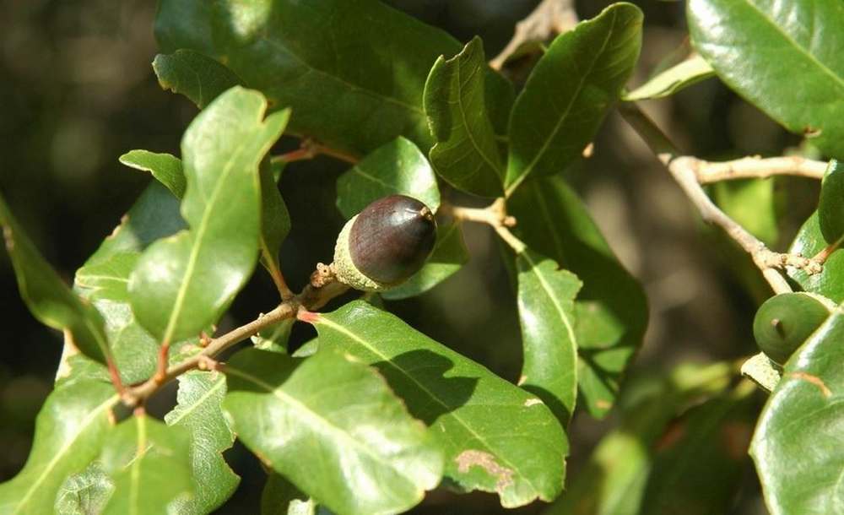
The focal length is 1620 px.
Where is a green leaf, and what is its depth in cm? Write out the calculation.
Position in the image: (459, 404)
Endpoints: (338, 311), (560, 488)
Size in the image = √((560 - 338)² + (488 - 311)²) = 284 px
Real size ≈ 4.2 cm
Distance from the camera = focal length × real size / size in the image = 1620 × 4.2 / 284 = 24.0 cm
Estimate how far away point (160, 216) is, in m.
0.299
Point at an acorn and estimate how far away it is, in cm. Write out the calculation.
Position in the image: (385, 243)
Endpoints: (338, 279), (430, 208)
Size in the image = √((430 - 338)² + (279 - 208)²) = 116 px
Real size ≈ 1.7 cm
Distance from the camera = focal length × real size / size in the image = 1620 × 1.7 / 116 = 23.7 cm
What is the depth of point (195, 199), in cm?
21.5
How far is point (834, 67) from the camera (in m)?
0.242
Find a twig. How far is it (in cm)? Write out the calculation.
Position in the image: (235, 338)
Endpoints: (123, 400), (341, 284)
Size in the image = √((341 - 123)² + (400 - 284)²) = 247 px
Real size ≈ 3.7 cm
Distance from the camera = focal length × real size / size in the image = 1620 × 3.7 / 247 = 24.3 cm
